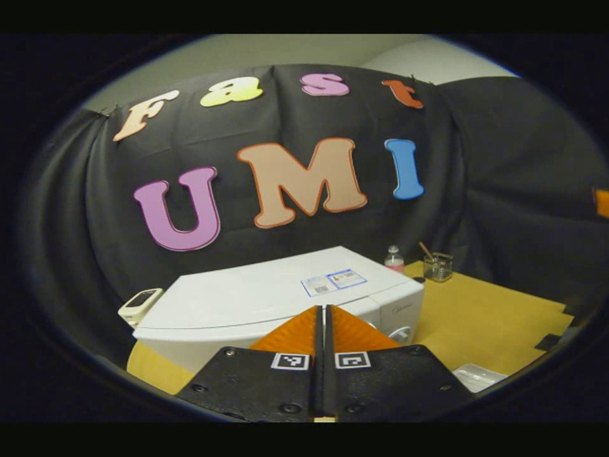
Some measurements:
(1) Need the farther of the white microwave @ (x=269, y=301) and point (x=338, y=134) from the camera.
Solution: The farther one is point (x=338, y=134).
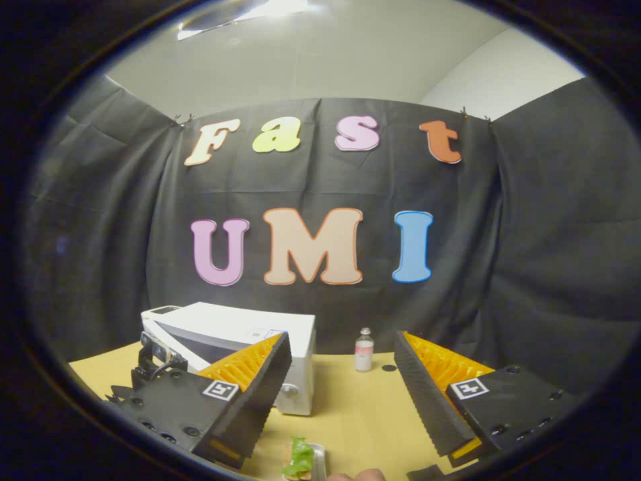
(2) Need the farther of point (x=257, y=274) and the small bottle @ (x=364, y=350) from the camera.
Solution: The farther one is point (x=257, y=274).
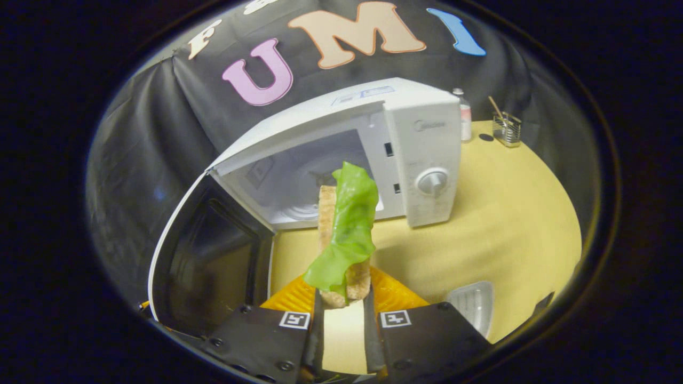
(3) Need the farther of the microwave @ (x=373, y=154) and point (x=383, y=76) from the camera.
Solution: The farther one is point (x=383, y=76).
